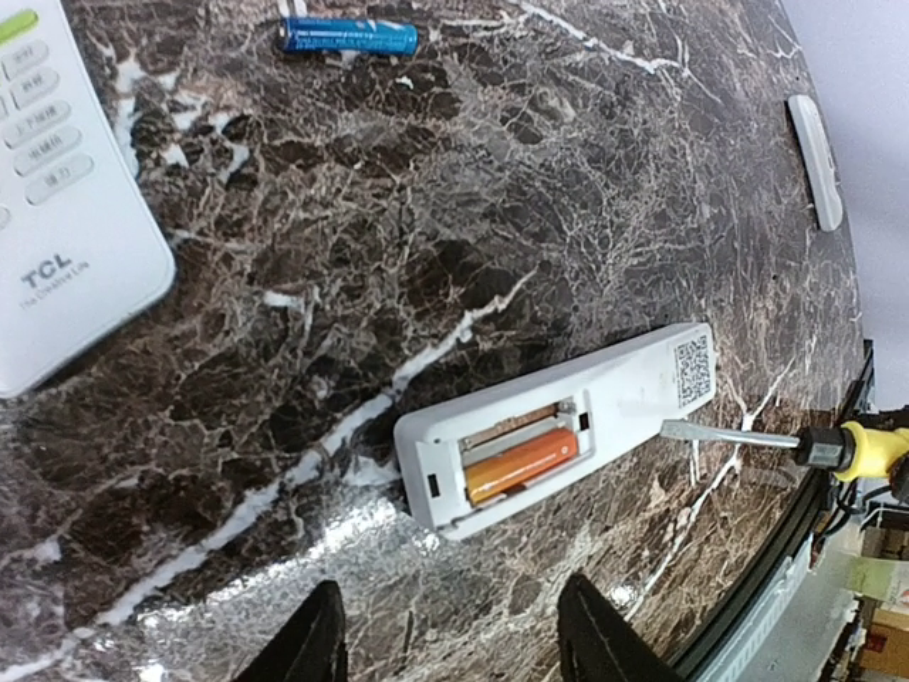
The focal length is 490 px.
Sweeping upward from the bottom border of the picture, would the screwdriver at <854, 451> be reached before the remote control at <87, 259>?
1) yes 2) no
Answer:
1) yes
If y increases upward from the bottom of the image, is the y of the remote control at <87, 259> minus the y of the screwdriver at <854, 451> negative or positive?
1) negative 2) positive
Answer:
2) positive
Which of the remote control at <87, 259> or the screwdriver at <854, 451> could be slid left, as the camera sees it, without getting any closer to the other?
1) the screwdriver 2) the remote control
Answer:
2) the remote control
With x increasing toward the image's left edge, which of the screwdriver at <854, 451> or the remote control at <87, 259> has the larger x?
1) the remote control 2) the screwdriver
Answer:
1) the remote control
